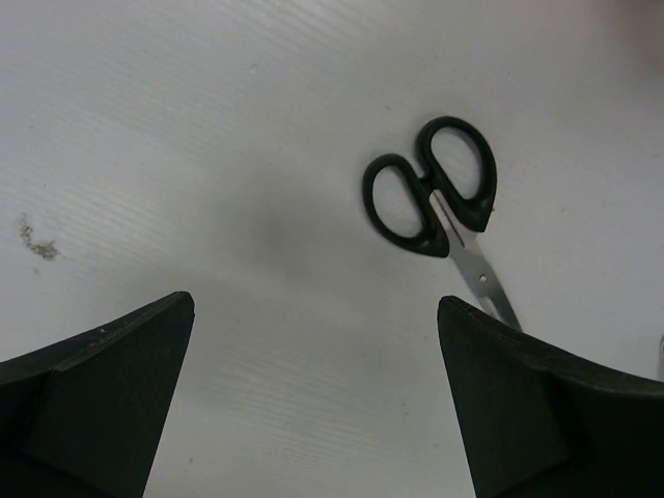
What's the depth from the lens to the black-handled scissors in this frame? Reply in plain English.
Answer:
Roughly 201mm from the viewpoint.
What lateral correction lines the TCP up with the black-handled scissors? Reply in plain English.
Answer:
67mm to the right, roughly.
